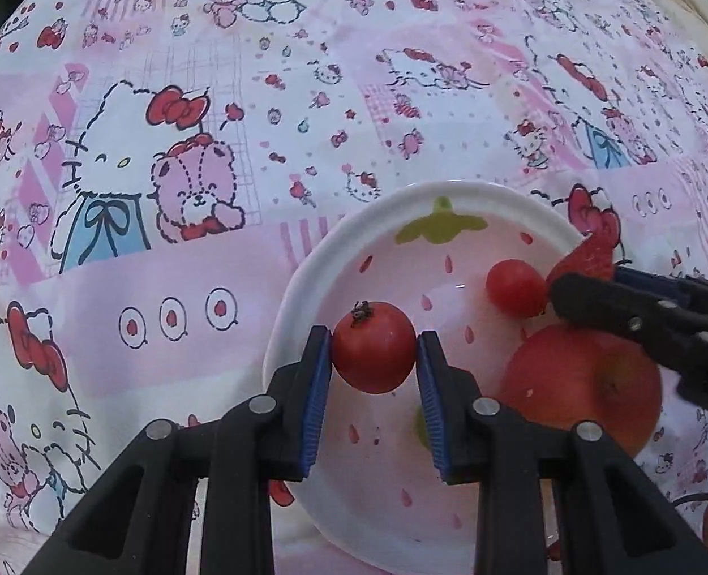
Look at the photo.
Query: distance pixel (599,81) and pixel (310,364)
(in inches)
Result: 13.4 in
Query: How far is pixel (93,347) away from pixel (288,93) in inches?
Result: 6.8 in
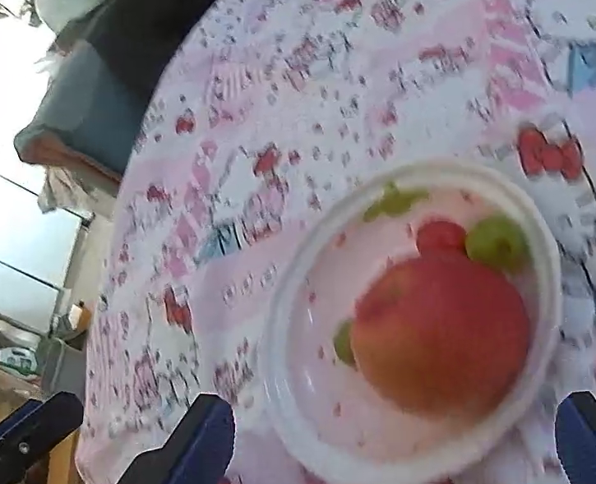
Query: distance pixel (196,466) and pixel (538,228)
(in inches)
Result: 8.0 in
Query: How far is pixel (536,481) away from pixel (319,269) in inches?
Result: 8.0 in
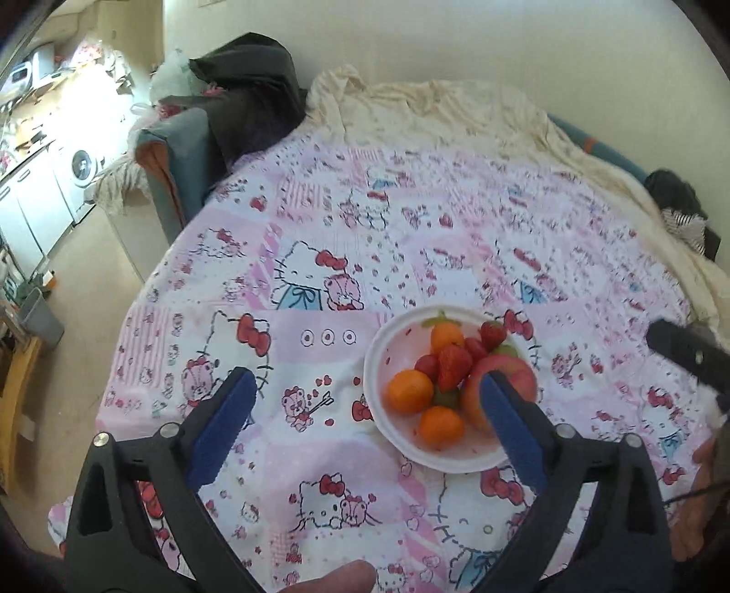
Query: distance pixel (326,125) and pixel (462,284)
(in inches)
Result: 34.3 in
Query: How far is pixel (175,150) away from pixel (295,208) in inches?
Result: 9.2 in
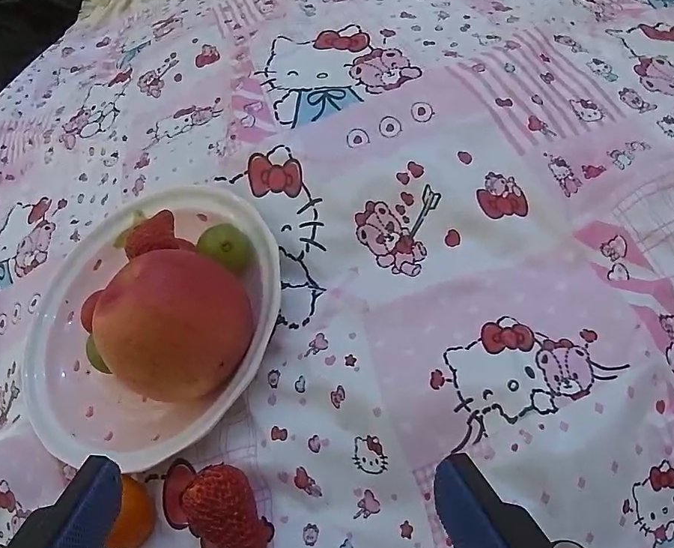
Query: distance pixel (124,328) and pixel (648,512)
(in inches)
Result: 9.5 in
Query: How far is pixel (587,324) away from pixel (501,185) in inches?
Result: 3.5 in
